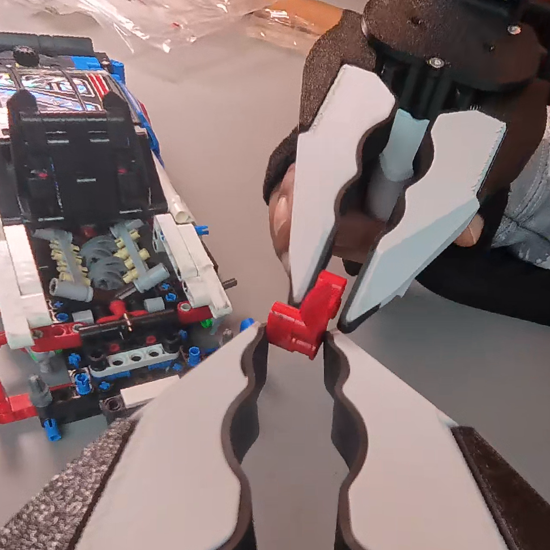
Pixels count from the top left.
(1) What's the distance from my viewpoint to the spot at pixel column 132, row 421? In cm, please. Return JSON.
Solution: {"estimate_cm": 9.3}
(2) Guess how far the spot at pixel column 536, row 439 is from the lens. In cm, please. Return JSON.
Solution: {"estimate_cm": 22.9}
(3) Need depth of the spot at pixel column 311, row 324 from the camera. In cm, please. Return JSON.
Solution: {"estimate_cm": 13.2}
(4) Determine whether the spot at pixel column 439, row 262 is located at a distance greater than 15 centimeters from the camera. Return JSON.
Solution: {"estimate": true}
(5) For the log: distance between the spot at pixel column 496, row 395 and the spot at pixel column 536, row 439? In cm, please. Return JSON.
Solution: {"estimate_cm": 3.2}
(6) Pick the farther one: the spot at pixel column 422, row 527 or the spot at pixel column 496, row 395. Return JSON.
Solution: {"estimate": "spot at pixel column 496, row 395"}
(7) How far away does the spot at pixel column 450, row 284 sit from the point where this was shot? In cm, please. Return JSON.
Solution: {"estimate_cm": 30.4}
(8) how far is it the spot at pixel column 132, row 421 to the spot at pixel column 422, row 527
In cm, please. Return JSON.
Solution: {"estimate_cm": 6.2}
